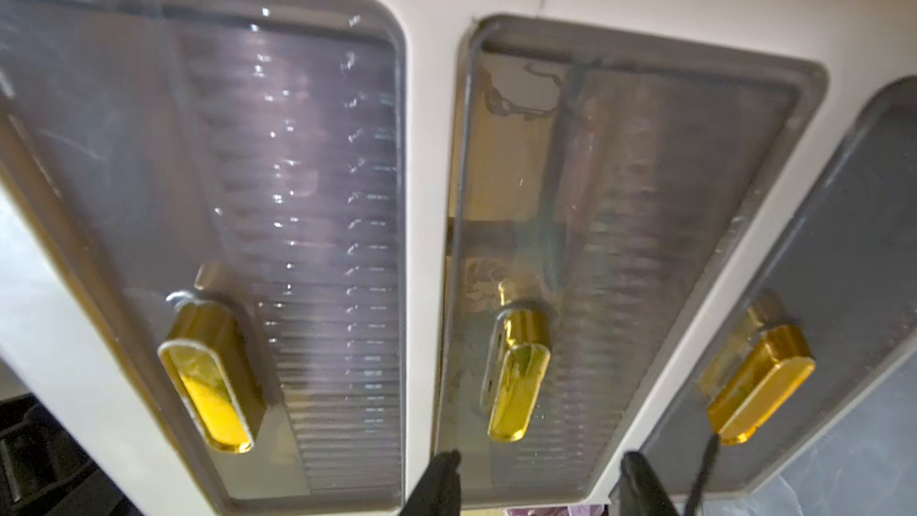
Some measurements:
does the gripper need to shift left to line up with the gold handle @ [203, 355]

yes

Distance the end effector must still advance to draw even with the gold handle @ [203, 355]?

14 mm

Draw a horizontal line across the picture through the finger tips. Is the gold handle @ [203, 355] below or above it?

above

